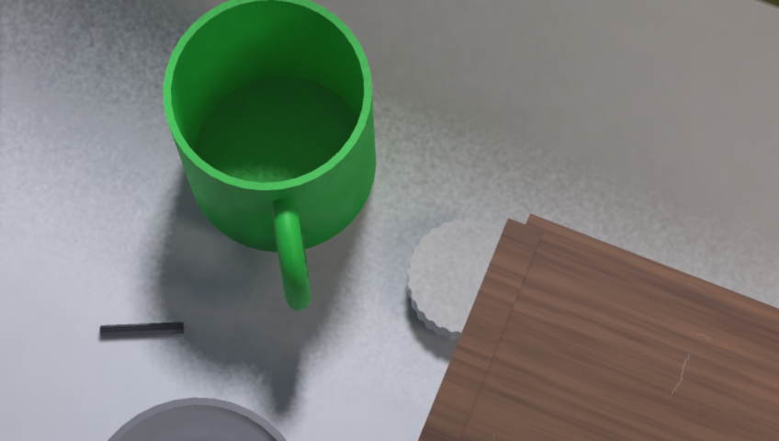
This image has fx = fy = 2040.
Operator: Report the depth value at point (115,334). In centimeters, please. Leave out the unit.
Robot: 84.9
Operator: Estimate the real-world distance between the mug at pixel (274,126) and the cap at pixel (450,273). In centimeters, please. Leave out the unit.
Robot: 10.2
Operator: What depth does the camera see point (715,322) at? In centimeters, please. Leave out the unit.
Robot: 53.7
